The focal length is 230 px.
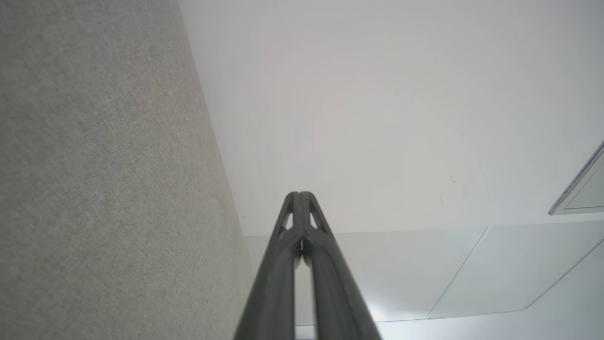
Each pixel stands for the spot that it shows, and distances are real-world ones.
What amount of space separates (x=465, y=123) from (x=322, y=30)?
38.5 cm

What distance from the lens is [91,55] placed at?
0.16 m

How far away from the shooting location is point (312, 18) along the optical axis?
0.43 m

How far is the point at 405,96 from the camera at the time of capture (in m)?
0.49

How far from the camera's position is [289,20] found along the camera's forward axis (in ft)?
1.42

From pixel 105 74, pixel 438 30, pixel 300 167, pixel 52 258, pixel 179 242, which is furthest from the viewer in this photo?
pixel 300 167

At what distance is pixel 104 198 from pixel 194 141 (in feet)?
0.53

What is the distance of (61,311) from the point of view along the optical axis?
131mm

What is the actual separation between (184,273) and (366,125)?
0.45 metres

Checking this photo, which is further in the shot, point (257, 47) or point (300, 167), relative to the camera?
point (300, 167)

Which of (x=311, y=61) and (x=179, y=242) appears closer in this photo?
(x=179, y=242)

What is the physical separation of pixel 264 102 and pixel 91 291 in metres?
0.43

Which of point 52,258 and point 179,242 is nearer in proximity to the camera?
point 52,258

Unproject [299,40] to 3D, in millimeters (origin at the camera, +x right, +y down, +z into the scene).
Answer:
(-1, -232, 449)

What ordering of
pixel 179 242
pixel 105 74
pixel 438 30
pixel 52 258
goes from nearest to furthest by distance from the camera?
pixel 52 258
pixel 105 74
pixel 179 242
pixel 438 30

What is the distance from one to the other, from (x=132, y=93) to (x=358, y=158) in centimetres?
48.9

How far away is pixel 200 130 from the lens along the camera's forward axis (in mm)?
340

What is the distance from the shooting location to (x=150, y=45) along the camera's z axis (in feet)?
0.75

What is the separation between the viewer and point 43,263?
122mm

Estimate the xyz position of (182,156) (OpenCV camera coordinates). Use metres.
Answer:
(-0.143, -0.005, 0.280)

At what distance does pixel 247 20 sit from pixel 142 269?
43.1 cm

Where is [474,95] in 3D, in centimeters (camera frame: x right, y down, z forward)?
(37.6, -13.9, 48.9)

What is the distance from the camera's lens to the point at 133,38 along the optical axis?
0.20m
